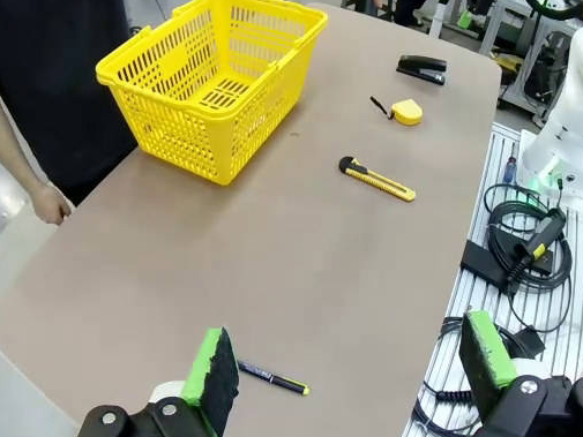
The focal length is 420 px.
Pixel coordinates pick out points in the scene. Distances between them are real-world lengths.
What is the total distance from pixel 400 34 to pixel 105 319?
3.263 ft

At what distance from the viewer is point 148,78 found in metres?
0.662

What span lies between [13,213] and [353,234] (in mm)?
1869

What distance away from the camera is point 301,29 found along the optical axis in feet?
2.426

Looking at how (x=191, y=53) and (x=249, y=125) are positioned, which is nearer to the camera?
(x=249, y=125)

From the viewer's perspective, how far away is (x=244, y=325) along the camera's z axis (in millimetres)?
543

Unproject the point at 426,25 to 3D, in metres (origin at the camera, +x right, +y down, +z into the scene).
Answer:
(1.001, -1.447, 2.786)

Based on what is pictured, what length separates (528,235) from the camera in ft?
2.714

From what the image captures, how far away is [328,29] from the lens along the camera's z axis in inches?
40.41

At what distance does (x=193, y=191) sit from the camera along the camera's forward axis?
2.211ft

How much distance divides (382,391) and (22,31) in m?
0.802

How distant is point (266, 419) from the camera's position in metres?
0.470

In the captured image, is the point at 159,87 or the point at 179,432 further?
the point at 159,87

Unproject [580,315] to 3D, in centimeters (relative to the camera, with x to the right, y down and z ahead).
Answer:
(59.9, 21.2, 71.1)

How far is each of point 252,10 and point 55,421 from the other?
1414 mm

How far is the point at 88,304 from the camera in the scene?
0.545 m

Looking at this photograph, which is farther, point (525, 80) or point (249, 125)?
point (525, 80)
